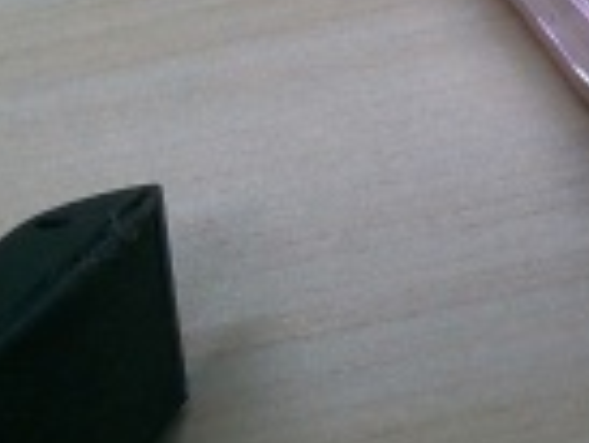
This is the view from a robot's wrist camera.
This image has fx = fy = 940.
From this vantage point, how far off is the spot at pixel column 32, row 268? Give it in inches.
Approximately 3.1 in.
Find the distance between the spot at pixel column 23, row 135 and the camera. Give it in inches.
It's roughly 4.9 in from the lens.
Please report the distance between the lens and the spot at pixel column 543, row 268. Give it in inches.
Roughly 4.0 in.
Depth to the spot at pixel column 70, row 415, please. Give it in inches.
It's roughly 3.1 in from the lens.
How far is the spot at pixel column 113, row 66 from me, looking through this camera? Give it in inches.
It's 5.0 in away.
